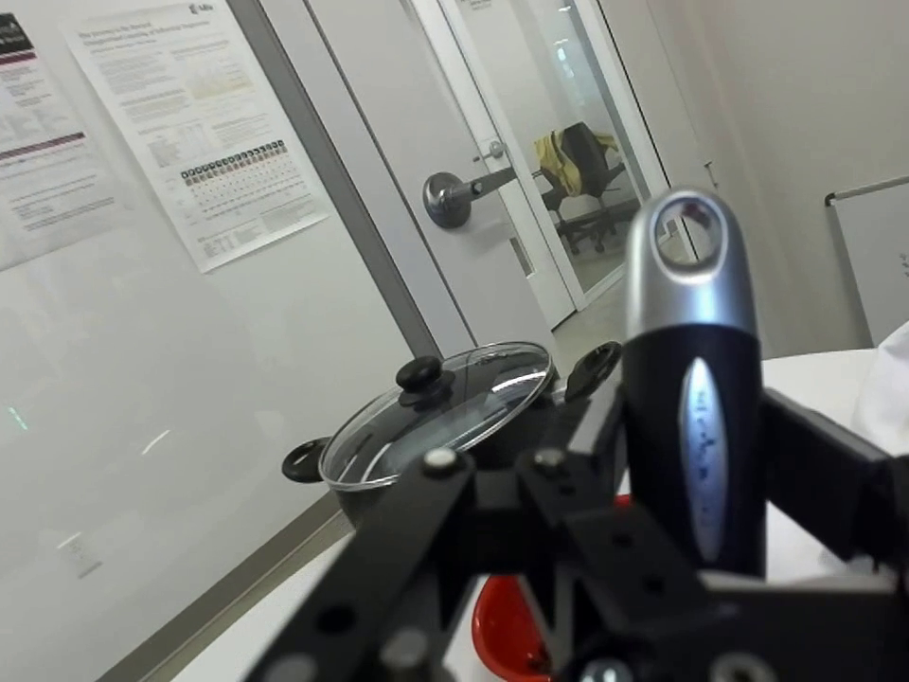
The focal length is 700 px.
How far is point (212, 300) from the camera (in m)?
2.39
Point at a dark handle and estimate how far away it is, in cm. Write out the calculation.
Location: (664, 351)
Opposite edges: (629, 455), (754, 448)
Apparent span = √((754 − 629)² + (455 − 448)²) = 125 px
True span ≈ 2.7 cm
Distance from the camera = focal length × true span / apparent span = 700 × 2.7 / 125 = 15.1 cm
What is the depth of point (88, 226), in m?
2.16
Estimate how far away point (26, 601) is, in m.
1.96
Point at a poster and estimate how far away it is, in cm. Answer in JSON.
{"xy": [28, 178], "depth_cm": 207.9}
